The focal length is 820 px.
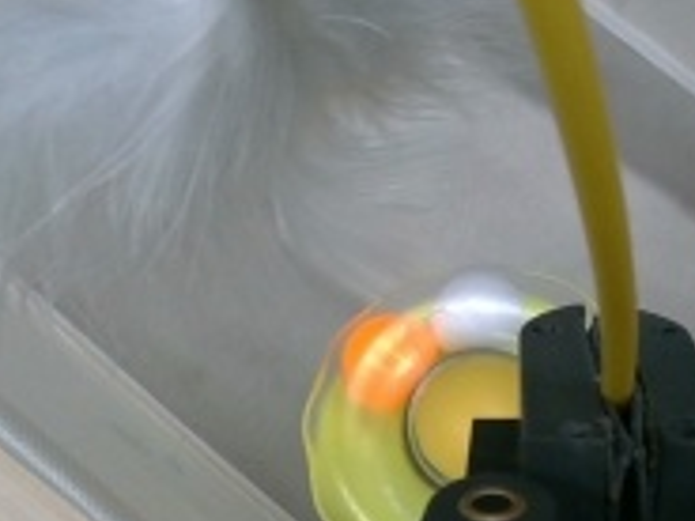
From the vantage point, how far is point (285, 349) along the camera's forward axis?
1.194 ft

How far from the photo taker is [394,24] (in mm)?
401

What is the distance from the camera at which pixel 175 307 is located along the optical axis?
37.5cm

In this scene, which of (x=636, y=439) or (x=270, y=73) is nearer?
(x=636, y=439)

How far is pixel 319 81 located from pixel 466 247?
0.104 meters

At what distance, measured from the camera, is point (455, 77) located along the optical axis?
0.390 m

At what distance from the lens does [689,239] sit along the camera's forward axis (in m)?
0.355

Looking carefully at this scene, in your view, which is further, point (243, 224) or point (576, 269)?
point (243, 224)

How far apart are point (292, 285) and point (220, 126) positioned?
0.081 metres

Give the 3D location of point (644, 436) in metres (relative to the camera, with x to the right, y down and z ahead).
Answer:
(0.030, 0.018, 0.080)

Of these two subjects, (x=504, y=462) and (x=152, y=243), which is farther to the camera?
(x=152, y=243)

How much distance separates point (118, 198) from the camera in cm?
39.1

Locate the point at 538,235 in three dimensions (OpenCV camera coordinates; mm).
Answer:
(86, -11, 364)

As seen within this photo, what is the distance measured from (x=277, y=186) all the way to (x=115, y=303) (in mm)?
85

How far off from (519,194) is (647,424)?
0.299 m

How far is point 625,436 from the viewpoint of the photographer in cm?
8.4

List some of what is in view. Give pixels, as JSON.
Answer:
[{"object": "thin yellow flexible rod", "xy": [576, 100]}, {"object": "orange ball", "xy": [387, 360]}]

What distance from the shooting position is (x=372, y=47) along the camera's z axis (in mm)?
399
